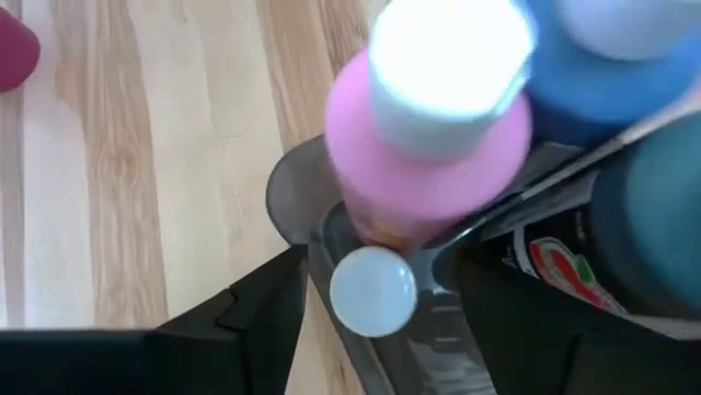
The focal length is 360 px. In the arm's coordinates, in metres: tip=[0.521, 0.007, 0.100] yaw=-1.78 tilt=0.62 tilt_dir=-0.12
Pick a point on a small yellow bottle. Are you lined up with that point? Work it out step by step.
Small yellow bottle: pixel (374, 291)
Where the gripper would land if lowered straight down: (385, 261)
Error right in the image ≈ -0.003 m
Error up in the image ≈ -0.009 m
Image right, in the arm's axes = (cos(yaw), sin(yaw)) = (cos(-1.78), sin(-1.78)) = (-0.208, -0.978)
Image up, in the arm's axes = (-sin(yaw), cos(yaw)) = (0.978, -0.208)
Move = error right * image right + error up * image up = -0.003 * (-0.208, -0.978) + (-0.009) * (0.978, -0.208) = (-0.008, 0.005) m
New position = tip + move = (0.521, 0.007) + (-0.008, 0.005) = (0.513, 0.012) m
Distance to move = sqrt((-0.008)^2 + 0.005^2) = 0.009 m
Lined up (within 0.02 m)? 0.009 < 0.02, so yes
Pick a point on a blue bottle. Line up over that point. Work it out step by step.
Blue bottle: pixel (624, 67)
Where the gripper would land if lowered straight down: (385, 261)
Error right in the image ≈ 0.048 m
Error up in the image ≈ 0.034 m
Image right, in the arm's axes = (cos(yaw), sin(yaw)) = (cos(-1.78), sin(-1.78)) = (-0.208, -0.978)
Image up, in the arm's axes = (-sin(yaw), cos(yaw)) = (0.978, -0.208)
Move = error right * image right + error up * image up = 0.048 * (-0.208, -0.978) + 0.034 * (0.978, -0.208) = (0.023, -0.054) m
New position = tip + move = (0.521, 0.007) + (0.023, -0.054) = (0.544, -0.047) m
Distance to move = sqrt(0.023^2 + (-0.054)^2) = 0.059 m
Already lined up (within 0.02 m)? 0.059 >= 0.02, so no
